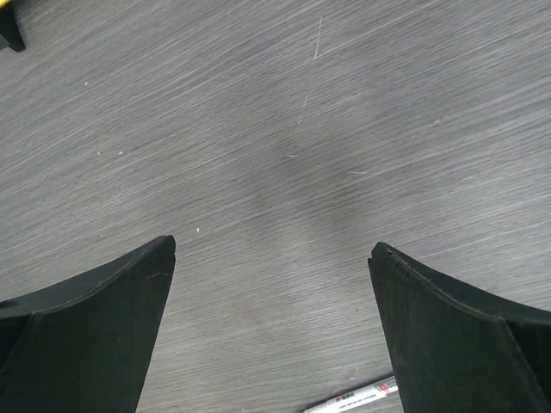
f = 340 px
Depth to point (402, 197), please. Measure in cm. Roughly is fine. 23 centimetres from the camera.
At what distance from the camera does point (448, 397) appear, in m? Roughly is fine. Close to 0.08 metres.
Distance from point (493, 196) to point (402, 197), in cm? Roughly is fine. That's roughly 6 centimetres.
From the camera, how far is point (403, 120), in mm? Approximately 222 millimetres.
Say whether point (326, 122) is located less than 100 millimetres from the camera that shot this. No.
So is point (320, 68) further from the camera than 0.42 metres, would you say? No.
